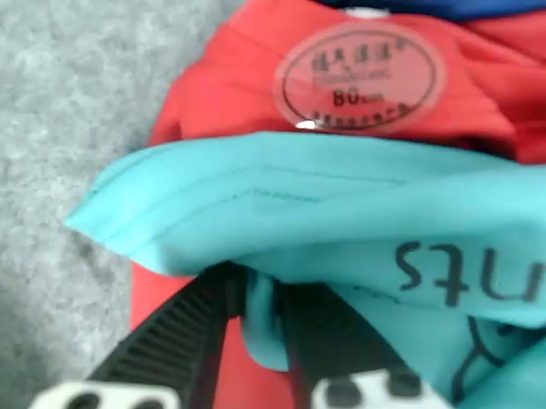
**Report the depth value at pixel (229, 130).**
11 cm

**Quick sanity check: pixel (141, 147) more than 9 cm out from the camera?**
Yes

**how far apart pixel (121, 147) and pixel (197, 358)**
7 cm

